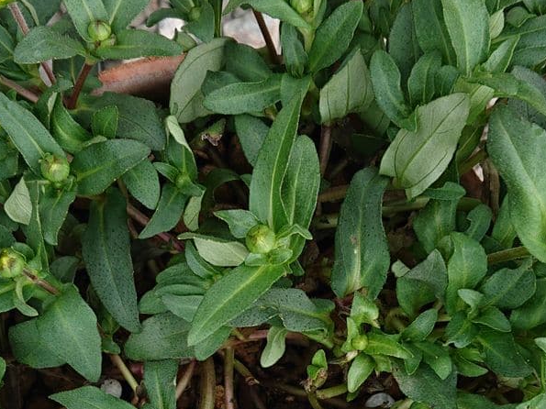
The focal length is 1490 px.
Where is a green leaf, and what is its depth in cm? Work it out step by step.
Location: (525, 179)
Edge pixels: (508, 109), (541, 261)
Size in the image = √((541 − 508)² + (261 − 109)²) = 156 px
Real size ≈ 4.3 cm
Depth = focal length × real size / size in the image = 1490 × 4.3 / 156 = 41.1 cm
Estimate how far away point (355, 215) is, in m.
0.45
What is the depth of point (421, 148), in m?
0.44
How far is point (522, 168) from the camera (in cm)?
41.2
